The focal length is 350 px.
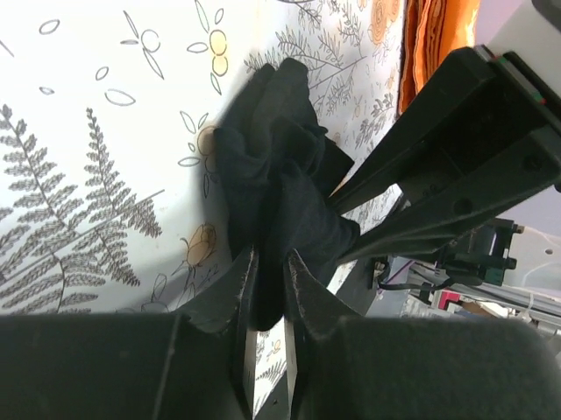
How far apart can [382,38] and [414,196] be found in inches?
5.86

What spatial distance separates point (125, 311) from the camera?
12.0 cm

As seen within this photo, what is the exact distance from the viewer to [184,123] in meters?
0.124

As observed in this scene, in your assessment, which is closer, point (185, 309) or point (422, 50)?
point (185, 309)

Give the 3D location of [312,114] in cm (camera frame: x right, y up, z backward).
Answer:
(2.0, 5.1, -17.5)

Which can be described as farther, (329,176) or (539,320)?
(539,320)

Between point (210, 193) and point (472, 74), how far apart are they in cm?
12.7

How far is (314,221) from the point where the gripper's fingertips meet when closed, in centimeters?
2.4

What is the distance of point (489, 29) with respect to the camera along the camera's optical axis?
1.789ft

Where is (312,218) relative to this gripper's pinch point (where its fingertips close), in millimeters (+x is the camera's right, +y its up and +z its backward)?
(18, 16, -2)

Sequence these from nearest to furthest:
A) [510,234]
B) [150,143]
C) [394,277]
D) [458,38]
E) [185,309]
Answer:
[185,309]
[150,143]
[458,38]
[510,234]
[394,277]

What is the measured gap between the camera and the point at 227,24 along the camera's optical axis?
0.131m

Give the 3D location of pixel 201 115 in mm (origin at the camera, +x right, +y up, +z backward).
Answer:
(-27, 37, -130)

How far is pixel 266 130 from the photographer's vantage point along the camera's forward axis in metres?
0.142

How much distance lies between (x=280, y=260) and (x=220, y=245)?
33 millimetres

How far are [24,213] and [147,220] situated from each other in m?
0.039

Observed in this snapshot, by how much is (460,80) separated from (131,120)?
0.465 ft

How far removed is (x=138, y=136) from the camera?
0.108 meters

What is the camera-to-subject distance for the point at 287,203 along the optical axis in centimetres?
13.9

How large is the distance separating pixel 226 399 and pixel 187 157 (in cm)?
8.8

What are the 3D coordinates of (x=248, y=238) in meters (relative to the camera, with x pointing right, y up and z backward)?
(-0.011, -0.011, -0.146)

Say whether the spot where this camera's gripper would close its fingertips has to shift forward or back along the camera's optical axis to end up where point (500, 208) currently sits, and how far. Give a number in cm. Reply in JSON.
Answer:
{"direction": "forward", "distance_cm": 2.0}

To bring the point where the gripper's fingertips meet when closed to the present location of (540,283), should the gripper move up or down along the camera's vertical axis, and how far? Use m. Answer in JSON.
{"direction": "down", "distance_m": 0.062}

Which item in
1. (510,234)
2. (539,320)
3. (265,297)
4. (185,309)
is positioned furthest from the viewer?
(539,320)

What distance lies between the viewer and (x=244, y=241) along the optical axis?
147 millimetres

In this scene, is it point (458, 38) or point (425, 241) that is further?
point (458, 38)

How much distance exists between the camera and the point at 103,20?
91 millimetres
